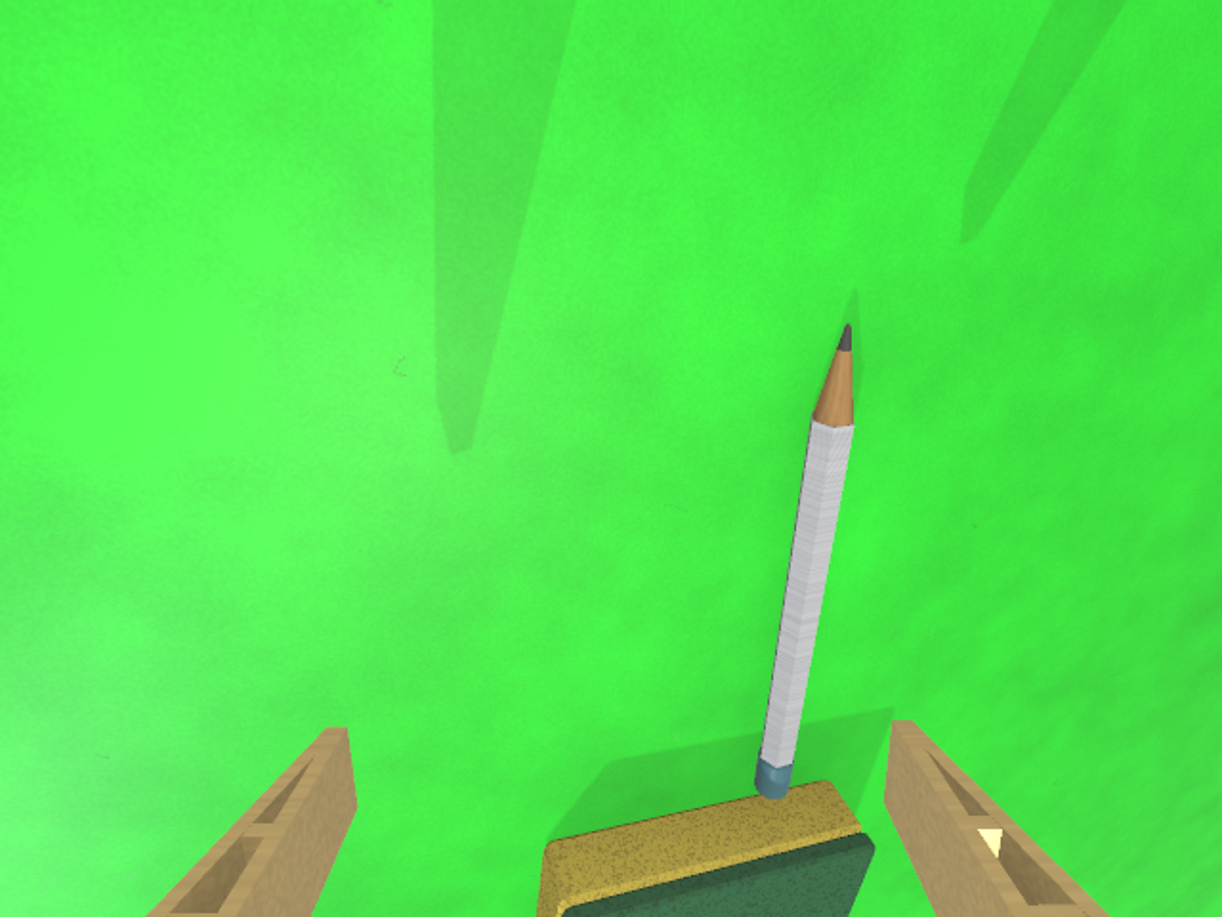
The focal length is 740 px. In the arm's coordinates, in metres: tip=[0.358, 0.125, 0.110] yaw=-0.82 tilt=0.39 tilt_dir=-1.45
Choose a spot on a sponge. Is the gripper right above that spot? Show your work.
Sponge: pixel (715, 862)
Going straight down, the gripper lands at: (542, 575)
Offset right in the image: about 0.040 m
Offset up in the image: about -0.100 m
Image right, in the arm's axes = (cos(yaw), sin(yaw)) = (cos(-0.82), sin(-0.82)) = (0.682, -0.731)
Image up, in the arm's axes = (-sin(yaw), cos(yaw)) = (0.731, 0.682)
Move = offset right * image right + offset up * image up = 0.040 * (0.682, -0.731) + (-0.100) * (0.731, 0.682) = (-0.046, -0.097) m
New position = tip + move = (0.358, 0.125) + (-0.046, -0.097) = (0.312, 0.028) m
Distance to move = sqrt((-0.046)^2 + (-0.097)^2) = 0.107 m
Lined up (within 0.02 m)? 0.107 >= 0.02, so no
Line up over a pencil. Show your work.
Pencil: pixel (808, 570)
Going straight down, the gripper lands at: (542, 575)
Offset right in the image: about 0.065 m
Offset up in the image: about -0.008 m
Image right, in the arm's axes = (cos(yaw), sin(yaw)) = (cos(-0.82), sin(-0.82)) = (0.682, -0.731)
Image up, in the arm's axes = (-sin(yaw), cos(yaw)) = (0.731, 0.682)
Move = offset right * image right + offset up * image up = 0.065 * (0.682, -0.731) + (-0.008) * (0.731, 0.682) = (0.038, -0.053) m
New position = tip + move = (0.358, 0.125) + (0.038, -0.053) = (0.396, 0.072) m
Distance to move = sqrt(0.038^2 + (-0.053)^2) = 0.065 m
Lined up before moving (within 0.02 m)? 0.065 >= 0.02, so no
